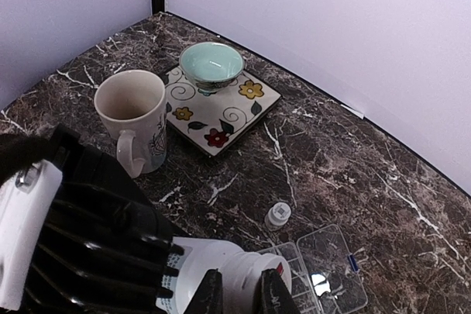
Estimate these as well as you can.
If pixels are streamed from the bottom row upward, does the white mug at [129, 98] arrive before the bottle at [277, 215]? No.
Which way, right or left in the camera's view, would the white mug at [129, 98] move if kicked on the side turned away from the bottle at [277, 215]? Right.
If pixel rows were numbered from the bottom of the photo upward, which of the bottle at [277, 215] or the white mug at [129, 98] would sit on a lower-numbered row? The bottle.
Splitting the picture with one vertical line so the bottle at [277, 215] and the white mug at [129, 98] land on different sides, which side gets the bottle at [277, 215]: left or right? Right.
